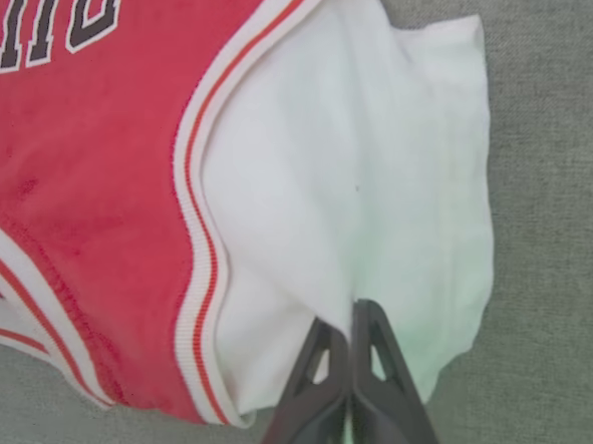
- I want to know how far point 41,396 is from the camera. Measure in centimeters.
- About 22.8 centimeters
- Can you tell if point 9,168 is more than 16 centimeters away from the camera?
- Yep
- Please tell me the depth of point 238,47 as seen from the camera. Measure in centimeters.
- About 15.4 centimeters
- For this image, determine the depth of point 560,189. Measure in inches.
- About 6.0 inches
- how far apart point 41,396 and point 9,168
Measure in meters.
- About 0.102 meters
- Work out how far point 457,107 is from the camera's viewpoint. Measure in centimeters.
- About 14.7 centimeters
